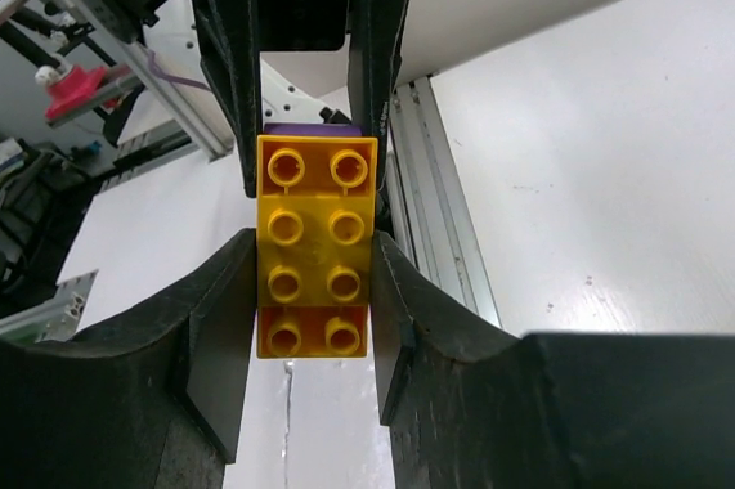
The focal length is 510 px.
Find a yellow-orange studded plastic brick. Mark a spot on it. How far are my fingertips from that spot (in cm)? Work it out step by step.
Where the fingertips would meet: at (314, 241), depth ≈ 14.9 cm
Yellow-orange studded plastic brick: at (316, 180), depth ≈ 13.7 cm
Forward = object depth − fingertip depth = 13.7 − 14.9 = -1.2 cm
Right of the fingertips ≈ 0.1 cm
Down from the fingertips ≈ -1.8 cm
Straight-line distance = √(forward² + right² + down²) = √((-1.2)² + 0.1² + (-1.8)²) = 2.2 cm
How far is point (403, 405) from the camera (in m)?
0.07
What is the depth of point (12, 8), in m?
0.80
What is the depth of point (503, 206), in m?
0.54
